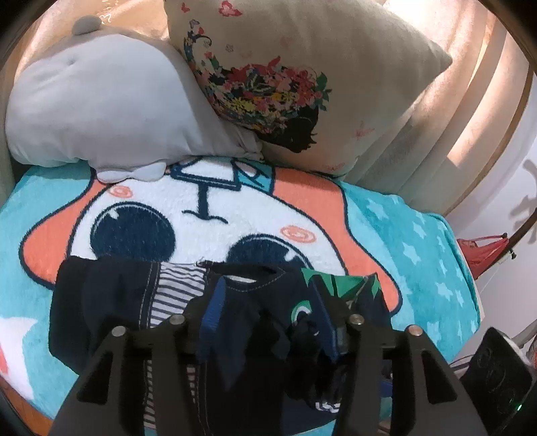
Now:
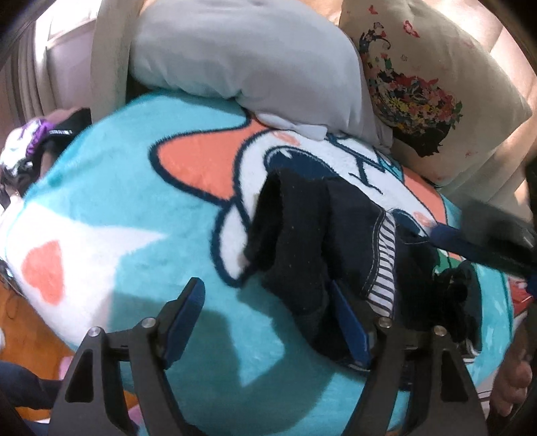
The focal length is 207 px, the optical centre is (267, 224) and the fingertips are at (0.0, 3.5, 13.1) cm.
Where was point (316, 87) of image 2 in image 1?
[126, 131]
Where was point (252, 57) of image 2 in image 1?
[68, 128]
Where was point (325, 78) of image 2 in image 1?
[134, 117]
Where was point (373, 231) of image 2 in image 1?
[141, 305]
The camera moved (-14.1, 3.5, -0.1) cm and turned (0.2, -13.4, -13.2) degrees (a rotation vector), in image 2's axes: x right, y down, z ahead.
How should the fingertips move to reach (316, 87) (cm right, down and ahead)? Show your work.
Same point in image 1: (126, 131)
Lens distortion: too large to triangulate
Depth by eye ≈ 20.8 cm
Right of the camera ≈ 6.0 cm
Down from the camera ≈ -16.9 cm
From the fingertips = (right, down, depth) - fingertips = (6.0, -16.9, 20.8) - (0.0, 3.5, 13.1) = (6.0, -20.4, 7.7) cm
If I closed now, would that point be between the fingertips? no
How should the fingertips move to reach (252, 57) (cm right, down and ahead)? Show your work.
Same point in image 1: (68, 128)
Lens distortion: too large to triangulate
Depth by eye ≈ 17.8 cm
Right of the camera ≈ -1.7 cm
Down from the camera ≈ -19.0 cm
From the fingertips = (right, down, depth) - fingertips = (-1.7, -19.0, 17.8) - (0.0, 3.5, 13.1) = (-1.7, -22.5, 4.7) cm
If I closed now, would that point be between the fingertips? no
